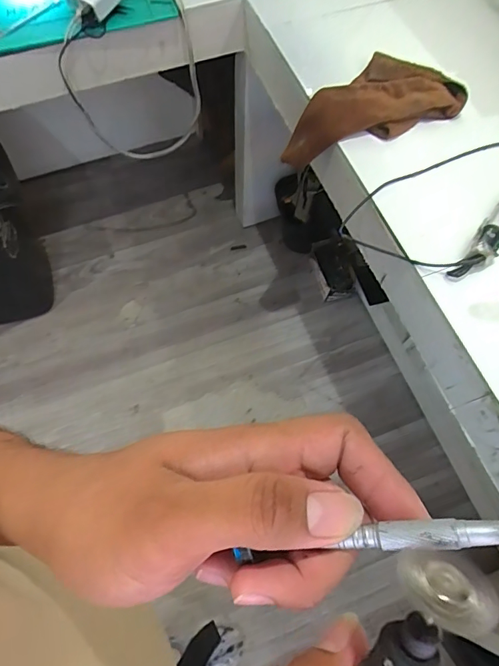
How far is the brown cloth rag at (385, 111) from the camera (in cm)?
77.0
